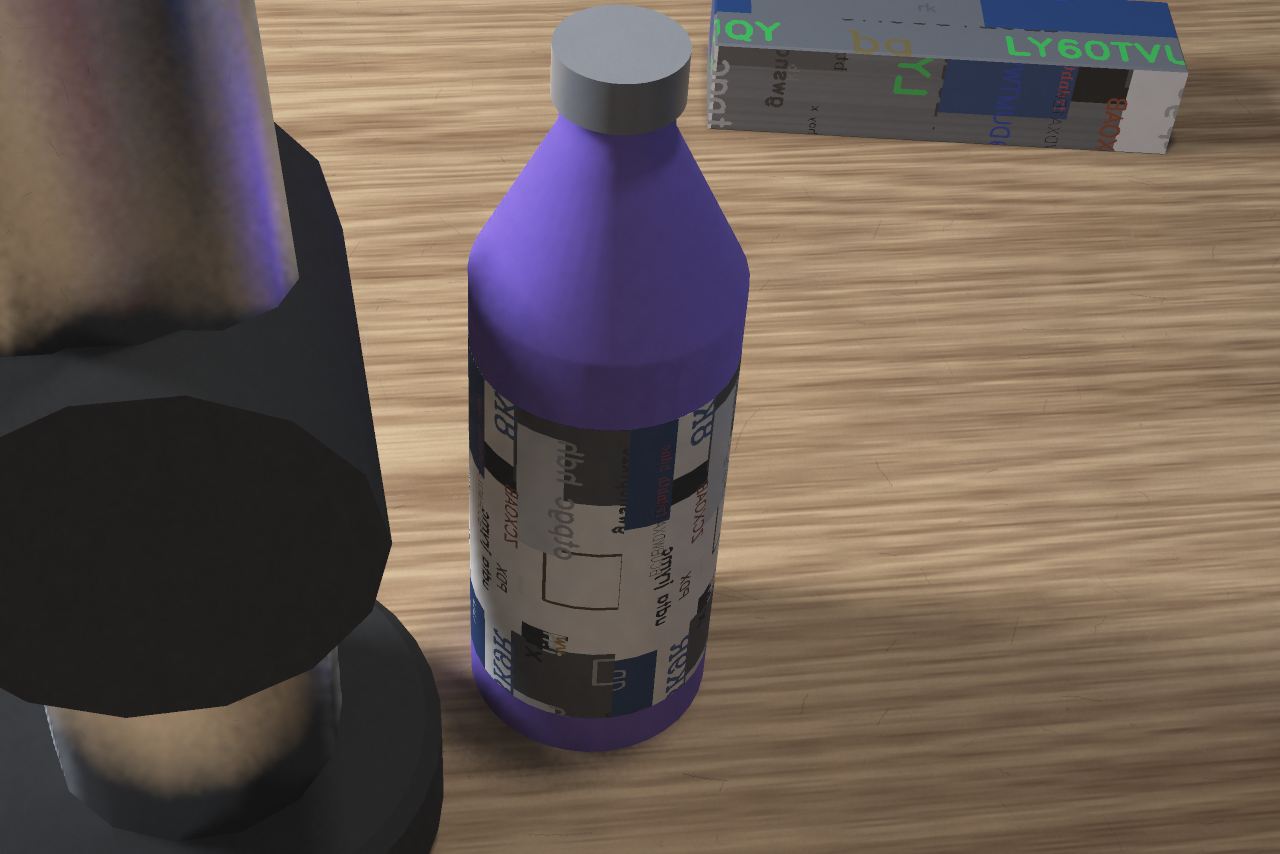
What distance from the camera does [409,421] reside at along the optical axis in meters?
0.637

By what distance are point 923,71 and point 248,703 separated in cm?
39.2

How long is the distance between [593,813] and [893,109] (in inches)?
12.81

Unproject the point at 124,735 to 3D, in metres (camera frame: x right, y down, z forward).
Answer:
(-0.117, 0.070, 0.454)

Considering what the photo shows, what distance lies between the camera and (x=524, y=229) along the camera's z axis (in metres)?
0.448

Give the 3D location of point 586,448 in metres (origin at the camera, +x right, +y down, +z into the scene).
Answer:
(-0.012, 0.005, 0.467)

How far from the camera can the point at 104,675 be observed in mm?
411

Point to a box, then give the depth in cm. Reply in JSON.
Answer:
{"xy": [949, 71], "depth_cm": 73.6}

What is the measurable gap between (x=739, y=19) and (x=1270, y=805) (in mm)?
347

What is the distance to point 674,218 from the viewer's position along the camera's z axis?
44.3 cm

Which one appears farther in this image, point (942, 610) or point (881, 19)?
point (881, 19)

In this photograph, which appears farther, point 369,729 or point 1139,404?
point 1139,404

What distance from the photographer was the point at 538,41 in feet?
2.601

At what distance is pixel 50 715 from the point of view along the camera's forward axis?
1.537 ft

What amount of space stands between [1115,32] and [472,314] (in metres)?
0.375

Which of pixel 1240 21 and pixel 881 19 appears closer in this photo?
pixel 881 19

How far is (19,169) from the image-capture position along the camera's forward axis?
34.0 cm

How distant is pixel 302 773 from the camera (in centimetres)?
48.7
